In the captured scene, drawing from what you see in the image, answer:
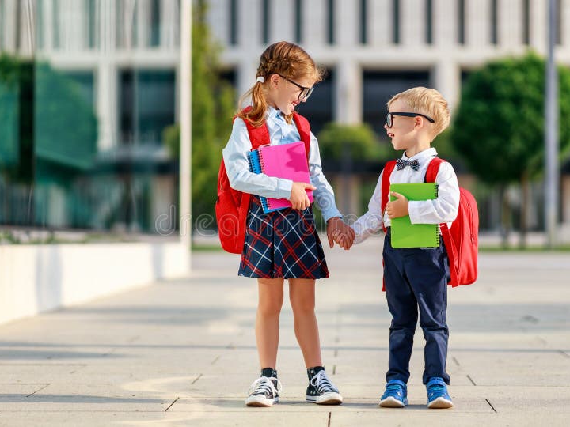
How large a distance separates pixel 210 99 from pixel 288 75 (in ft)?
151

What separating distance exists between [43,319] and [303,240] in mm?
7274

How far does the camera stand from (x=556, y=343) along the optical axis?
37.8 ft

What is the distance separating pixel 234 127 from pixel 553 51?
39269mm

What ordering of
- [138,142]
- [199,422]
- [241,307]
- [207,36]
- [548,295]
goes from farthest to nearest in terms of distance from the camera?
1. [207,36]
2. [138,142]
3. [548,295]
4. [241,307]
5. [199,422]

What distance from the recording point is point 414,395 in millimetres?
7782

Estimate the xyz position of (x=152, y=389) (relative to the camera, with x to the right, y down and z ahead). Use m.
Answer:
(-0.67, 0.90, 8.09)

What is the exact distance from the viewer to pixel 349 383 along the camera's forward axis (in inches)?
332

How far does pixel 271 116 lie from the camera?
24.3 ft

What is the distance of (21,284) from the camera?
46.2ft

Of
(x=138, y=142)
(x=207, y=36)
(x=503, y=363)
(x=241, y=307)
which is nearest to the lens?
(x=503, y=363)

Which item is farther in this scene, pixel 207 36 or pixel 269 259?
pixel 207 36

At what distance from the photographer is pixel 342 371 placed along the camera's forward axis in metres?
9.23

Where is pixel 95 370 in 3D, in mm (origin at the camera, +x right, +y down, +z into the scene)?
(-1094, 907, 9174)

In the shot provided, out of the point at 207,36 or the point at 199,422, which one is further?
the point at 207,36

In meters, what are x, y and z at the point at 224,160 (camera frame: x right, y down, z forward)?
(-0.28, -0.24, 7.30)

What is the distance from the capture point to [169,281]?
81.8 feet

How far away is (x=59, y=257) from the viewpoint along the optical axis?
16.2m

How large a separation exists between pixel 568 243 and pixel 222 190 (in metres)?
54.7

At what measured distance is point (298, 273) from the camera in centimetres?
724

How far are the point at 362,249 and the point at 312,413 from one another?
49174 millimetres

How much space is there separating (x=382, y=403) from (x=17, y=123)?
8929 mm

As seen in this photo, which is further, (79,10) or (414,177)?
(79,10)
